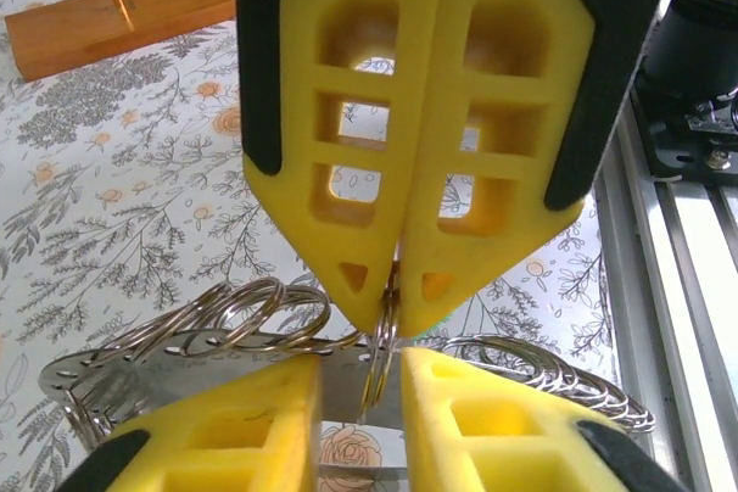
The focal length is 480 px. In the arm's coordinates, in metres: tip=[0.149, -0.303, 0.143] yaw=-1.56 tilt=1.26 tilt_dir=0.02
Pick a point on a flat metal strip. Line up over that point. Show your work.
Flat metal strip: at (105, 376)
Spot straight below the gripper: (361, 374)
Offset right in the picture ≈ -0.051 m
Offset up in the picture ≈ 0.000 m
Picture right, in the arm's axes = (cos(yaw), sin(yaw)) = (cos(-1.56), sin(-1.56)) = (0.011, -1.000)
Picture up, in the arm's axes = (-sin(yaw), cos(yaw)) = (1.000, 0.011)
Move = offset right × picture right + offset up × picture up = -0.051 × (0.011, -1.000) + 0.000 × (1.000, 0.011) = (-0.001, 0.051) m
Target = tip + move = (0.149, -0.303) + (-0.001, 0.051) = (0.148, -0.252) m
Length of the move = √((-0.001)² + 0.051²) = 0.051 m
Lined up before the move (within 0.02 m)? 0.051 ≥ 0.02, so no
